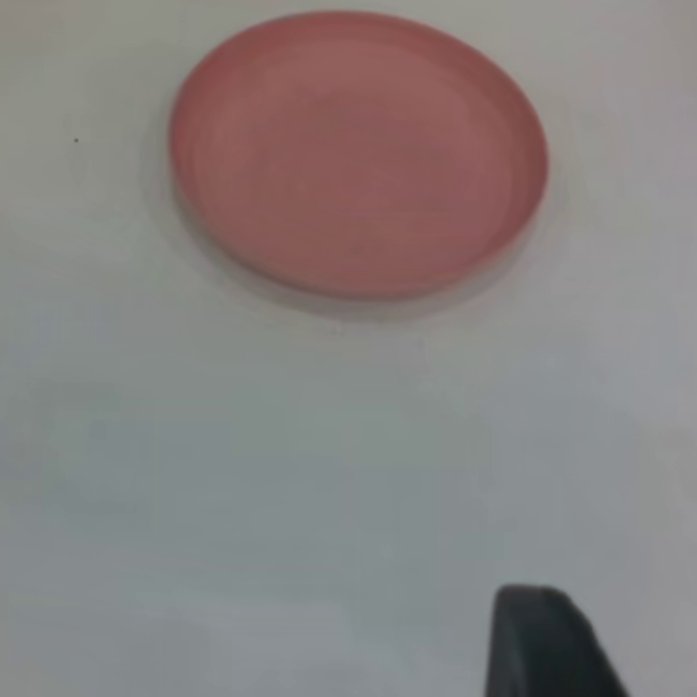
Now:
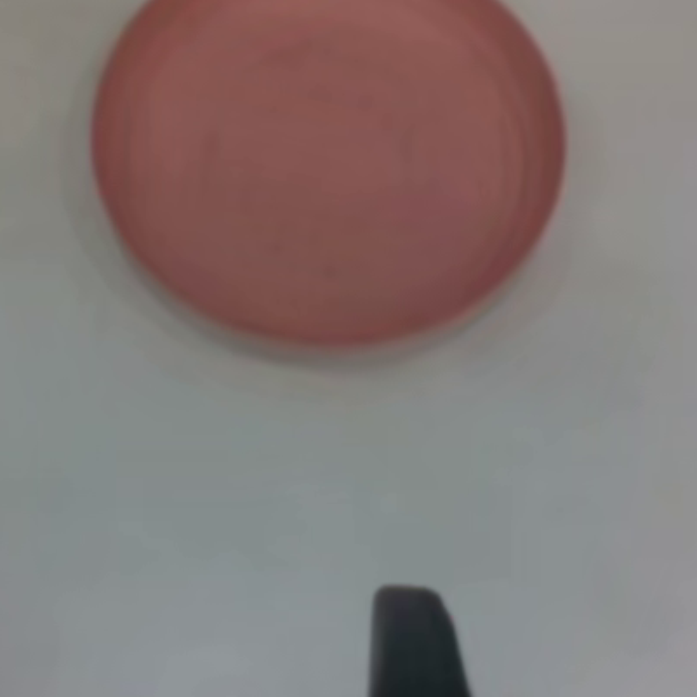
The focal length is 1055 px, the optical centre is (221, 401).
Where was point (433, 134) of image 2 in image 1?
[445, 167]
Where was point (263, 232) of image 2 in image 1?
[303, 221]
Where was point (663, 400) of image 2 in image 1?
[630, 371]
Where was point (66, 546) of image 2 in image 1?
[123, 436]
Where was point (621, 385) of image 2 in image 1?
[595, 357]
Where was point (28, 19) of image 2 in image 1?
[124, 65]
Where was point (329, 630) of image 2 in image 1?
[343, 517]
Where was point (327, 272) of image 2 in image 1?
[355, 254]
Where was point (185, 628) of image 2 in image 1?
[219, 506]
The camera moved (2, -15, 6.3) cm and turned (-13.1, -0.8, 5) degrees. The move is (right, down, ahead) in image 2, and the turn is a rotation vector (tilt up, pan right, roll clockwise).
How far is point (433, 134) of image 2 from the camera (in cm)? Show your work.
Same point in image 1: (445, 167)
Lens distortion: small
Without the rotation = (445, 167) rotated by (13.1, 0.8, -5) degrees = (446, -127)
Disparity in y = -127 − 134 = -261 px
Pixels from centre = -127 − 401 = -528 px
Depth = (focal length × move down − pixels from centre × move ahead) ÷ disparity = (1055 × (-15) − (-528) × 6.3) ÷ (-261) = (-15825 − (-3326.4)) ÷ (-261) = -12498.6 ÷ (-261) = 47.9 cm
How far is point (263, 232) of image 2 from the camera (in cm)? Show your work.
Same point in image 1: (303, 221)
Lens distortion: small
Without the rotation = (303, 221) rotated by (13.1, 0.8, -5) degrees = (296, -50)
Disparity in y = -50 − 232 = -282 px
Pixels from centre = -50 − 401 = -451 px
Depth = (focal length × move down − pixels from centre × move ahead) ÷ disparity = (1055 × (-15) − (-451) × 6.3) ÷ (-282) = (-15825 − (-2841.3)) ÷ (-282) = -12983.7 ÷ (-282) = 46.0 cm
